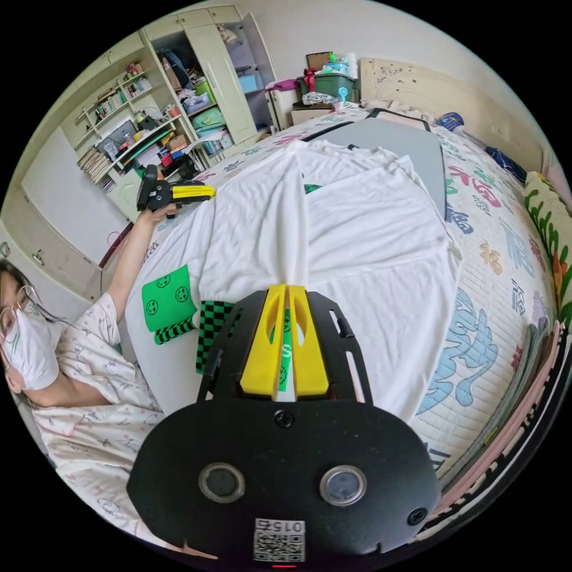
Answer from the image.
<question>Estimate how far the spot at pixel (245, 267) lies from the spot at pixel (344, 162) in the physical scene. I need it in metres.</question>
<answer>approx 0.498 metres</answer>
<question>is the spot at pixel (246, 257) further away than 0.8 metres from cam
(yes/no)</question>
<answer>No.</answer>
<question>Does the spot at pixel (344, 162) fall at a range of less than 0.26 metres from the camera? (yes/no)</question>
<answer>No.</answer>
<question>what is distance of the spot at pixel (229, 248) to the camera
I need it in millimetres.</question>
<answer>About 354 millimetres from the camera.</answer>
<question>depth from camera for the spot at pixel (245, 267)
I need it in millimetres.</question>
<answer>Approximately 316 millimetres.</answer>
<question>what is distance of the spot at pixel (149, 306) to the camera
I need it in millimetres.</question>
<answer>Depth: 298 millimetres.</answer>
